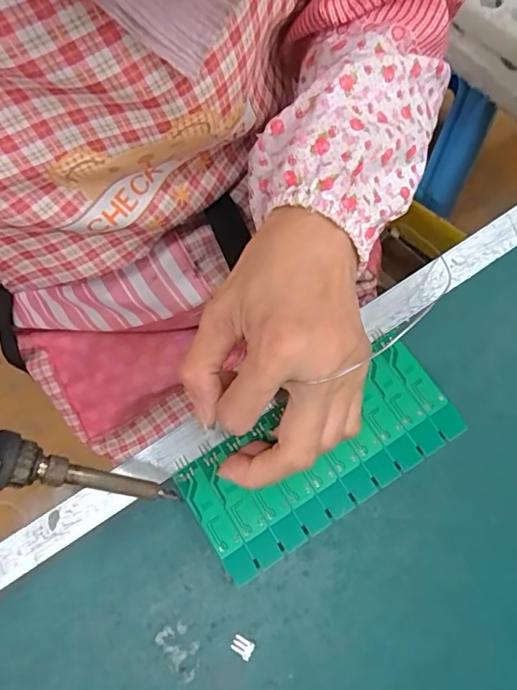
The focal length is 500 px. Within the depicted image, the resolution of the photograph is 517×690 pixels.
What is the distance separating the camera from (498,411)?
273 mm

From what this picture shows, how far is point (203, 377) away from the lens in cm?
22.8

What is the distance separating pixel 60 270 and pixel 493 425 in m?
0.270

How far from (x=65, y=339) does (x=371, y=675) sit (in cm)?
32.9

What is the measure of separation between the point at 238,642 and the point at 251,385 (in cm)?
12.9

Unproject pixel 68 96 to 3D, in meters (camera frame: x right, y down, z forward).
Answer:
(-0.080, -0.105, 0.215)

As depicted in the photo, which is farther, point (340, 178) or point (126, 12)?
point (340, 178)

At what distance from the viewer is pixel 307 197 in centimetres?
24.2

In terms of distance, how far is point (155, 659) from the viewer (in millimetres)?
242

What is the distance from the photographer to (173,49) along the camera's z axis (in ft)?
0.676

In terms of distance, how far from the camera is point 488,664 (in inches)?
9.44

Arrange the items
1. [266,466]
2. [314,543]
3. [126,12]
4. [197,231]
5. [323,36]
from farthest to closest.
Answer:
1. [197,231]
2. [323,36]
3. [314,543]
4. [266,466]
5. [126,12]

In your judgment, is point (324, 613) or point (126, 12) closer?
point (126, 12)

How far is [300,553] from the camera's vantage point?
0.254 meters

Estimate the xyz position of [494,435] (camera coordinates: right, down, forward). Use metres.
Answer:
(0.127, 0.049, 0.271)

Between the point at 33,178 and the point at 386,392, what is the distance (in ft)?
0.667

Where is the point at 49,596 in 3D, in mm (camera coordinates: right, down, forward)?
(-102, 123, 246)

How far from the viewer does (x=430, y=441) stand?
10.13 inches

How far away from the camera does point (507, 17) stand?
54.9 cm

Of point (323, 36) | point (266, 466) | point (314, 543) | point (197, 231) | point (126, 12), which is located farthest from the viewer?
point (197, 231)

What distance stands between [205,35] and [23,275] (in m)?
0.184

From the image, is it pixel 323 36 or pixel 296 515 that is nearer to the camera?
pixel 296 515

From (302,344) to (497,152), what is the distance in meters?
1.122
